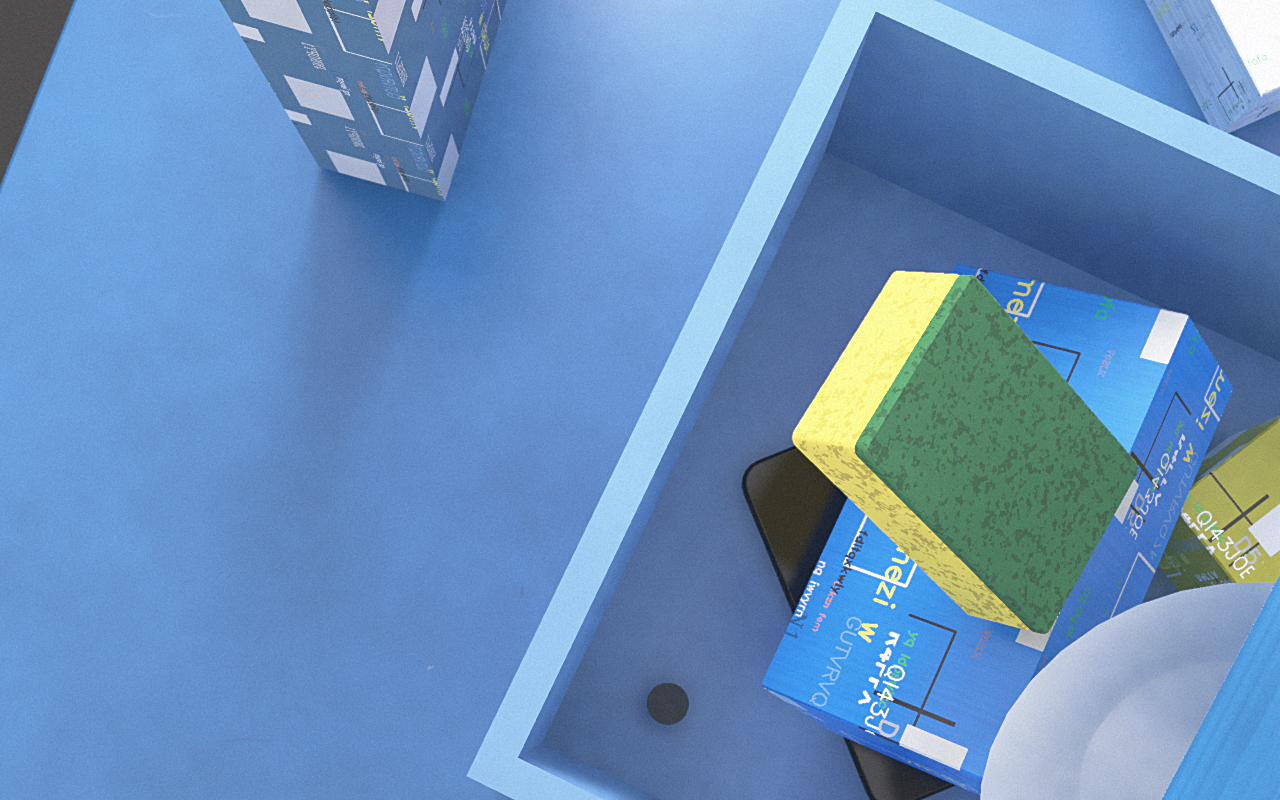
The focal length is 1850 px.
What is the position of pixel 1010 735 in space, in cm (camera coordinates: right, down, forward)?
(12.4, 11.2, 61.8)

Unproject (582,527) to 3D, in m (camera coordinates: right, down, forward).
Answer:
(-0.024, 0.053, 0.770)

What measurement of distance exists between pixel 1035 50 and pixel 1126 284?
18.0cm

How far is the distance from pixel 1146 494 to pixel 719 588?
0.183 m

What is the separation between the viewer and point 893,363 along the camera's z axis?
57.6 cm

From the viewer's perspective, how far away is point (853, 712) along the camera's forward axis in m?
0.661

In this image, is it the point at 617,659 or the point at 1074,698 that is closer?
the point at 1074,698

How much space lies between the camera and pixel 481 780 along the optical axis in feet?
1.928

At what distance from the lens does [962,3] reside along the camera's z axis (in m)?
0.806

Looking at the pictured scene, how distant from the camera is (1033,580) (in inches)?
23.88

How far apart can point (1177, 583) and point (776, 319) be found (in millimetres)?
197

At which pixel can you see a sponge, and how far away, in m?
(968,449), 0.584 m

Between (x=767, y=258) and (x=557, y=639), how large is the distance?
19.0 centimetres

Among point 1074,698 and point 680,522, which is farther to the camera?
point 680,522

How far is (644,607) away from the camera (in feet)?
2.501

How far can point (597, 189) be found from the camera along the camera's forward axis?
0.793 m

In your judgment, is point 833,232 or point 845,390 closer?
point 845,390

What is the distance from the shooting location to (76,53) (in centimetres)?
80.1
